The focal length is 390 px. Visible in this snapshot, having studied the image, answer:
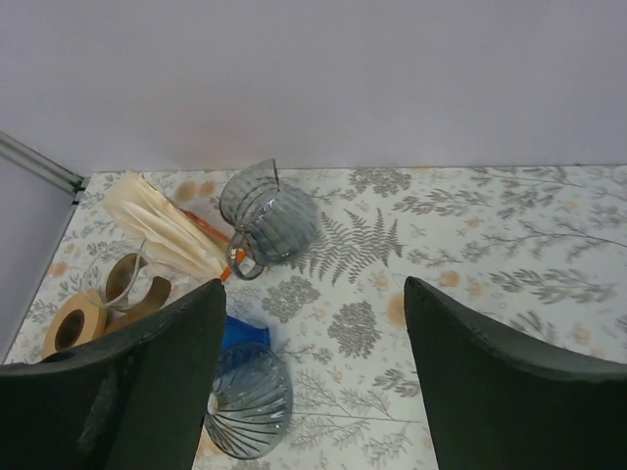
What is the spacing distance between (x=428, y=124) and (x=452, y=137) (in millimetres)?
32

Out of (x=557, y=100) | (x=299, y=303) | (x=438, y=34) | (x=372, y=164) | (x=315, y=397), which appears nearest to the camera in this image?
(x=438, y=34)

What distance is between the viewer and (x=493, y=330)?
91mm

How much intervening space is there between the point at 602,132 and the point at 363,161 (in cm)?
24.9

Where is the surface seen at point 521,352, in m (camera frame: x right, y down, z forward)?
(0.041, 0.023, 0.076)

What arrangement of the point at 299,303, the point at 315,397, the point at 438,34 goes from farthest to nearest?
the point at 299,303 → the point at 315,397 → the point at 438,34

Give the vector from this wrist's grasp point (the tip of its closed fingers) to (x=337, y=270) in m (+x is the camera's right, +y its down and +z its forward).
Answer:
(0.026, 0.018, 0.311)

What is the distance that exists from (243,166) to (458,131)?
309 millimetres

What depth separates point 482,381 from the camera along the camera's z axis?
7.9 cm

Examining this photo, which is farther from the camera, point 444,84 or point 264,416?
point 264,416

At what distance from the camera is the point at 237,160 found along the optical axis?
555 mm

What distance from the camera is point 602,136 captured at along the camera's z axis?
36.9 centimetres

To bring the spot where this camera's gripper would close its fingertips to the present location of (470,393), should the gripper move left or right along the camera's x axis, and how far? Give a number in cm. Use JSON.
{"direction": "right", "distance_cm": 3.6}

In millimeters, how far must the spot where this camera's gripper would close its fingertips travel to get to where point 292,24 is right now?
266

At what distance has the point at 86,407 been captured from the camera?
0.199ft

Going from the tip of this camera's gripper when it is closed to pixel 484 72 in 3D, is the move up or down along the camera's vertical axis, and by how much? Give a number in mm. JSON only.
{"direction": "up", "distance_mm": 163}

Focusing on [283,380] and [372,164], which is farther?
[372,164]

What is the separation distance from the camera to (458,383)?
0.304ft

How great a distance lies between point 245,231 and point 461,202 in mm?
248

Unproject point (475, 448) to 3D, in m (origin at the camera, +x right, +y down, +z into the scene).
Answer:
(0.035, 0.046, 0.083)

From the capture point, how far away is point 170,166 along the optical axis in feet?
2.037

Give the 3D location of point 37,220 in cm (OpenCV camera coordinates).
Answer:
(-51.4, -3.4, 69.8)

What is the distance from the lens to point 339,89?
0.384m

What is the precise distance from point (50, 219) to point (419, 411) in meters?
0.726

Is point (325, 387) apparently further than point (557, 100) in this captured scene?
Yes

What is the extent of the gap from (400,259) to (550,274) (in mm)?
150

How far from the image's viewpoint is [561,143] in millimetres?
389
